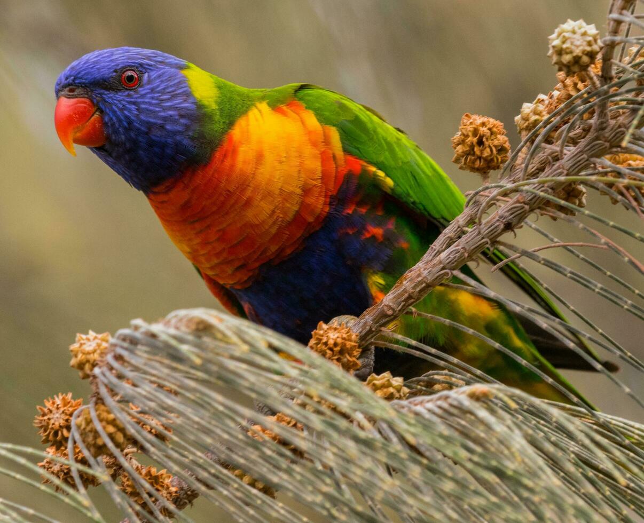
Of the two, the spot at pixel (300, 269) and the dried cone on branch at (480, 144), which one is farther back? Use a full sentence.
Of the spot at pixel (300, 269) and the dried cone on branch at (480, 144), the camera is farther from the spot at pixel (300, 269).
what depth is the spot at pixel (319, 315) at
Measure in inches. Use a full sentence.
The distance from the camera to the spot at pixel (319, 315) is 20.8 in.
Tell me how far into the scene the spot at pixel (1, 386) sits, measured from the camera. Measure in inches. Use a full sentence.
The camera is separated from the spot at pixel (1, 386) by 21.5 in.
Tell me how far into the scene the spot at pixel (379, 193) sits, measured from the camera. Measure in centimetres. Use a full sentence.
The spot at pixel (379, 193) has a depth from the camera of 49.4 cm.
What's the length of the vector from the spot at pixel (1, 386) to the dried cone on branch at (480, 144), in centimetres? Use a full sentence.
As the crow flies, the spot at pixel (1, 386) to the dried cone on branch at (480, 144) is 31.9 cm.
